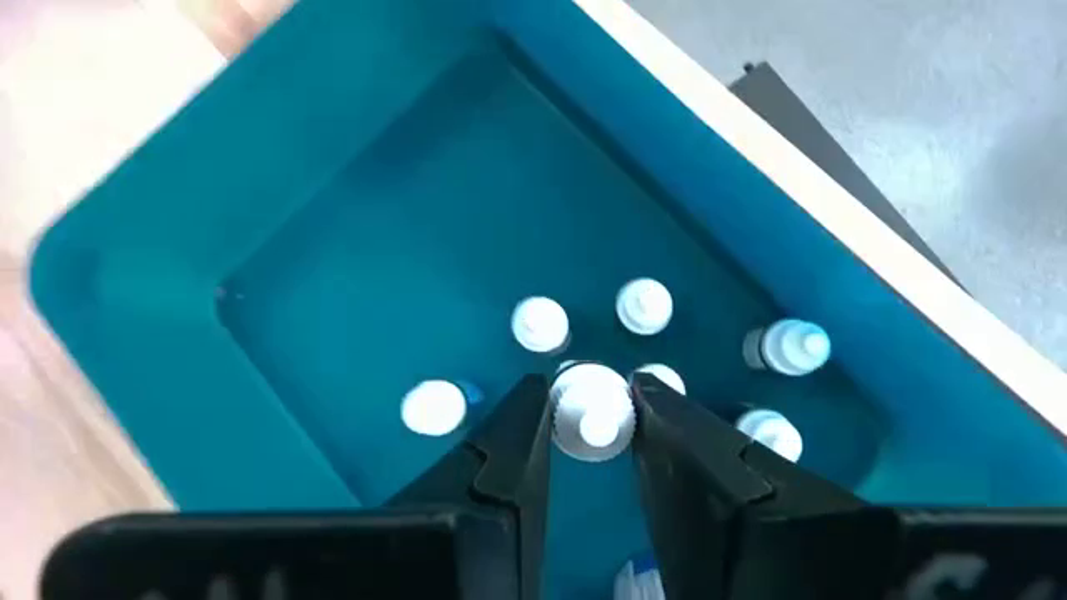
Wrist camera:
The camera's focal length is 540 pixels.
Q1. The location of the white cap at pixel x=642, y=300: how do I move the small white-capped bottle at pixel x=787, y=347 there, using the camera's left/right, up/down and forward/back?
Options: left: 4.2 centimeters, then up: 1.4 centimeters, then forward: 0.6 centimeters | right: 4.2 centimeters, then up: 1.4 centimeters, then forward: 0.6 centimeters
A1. left: 4.2 centimeters, then up: 1.4 centimeters, then forward: 0.6 centimeters

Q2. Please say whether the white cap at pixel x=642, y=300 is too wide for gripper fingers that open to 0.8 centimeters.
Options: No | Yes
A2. Yes

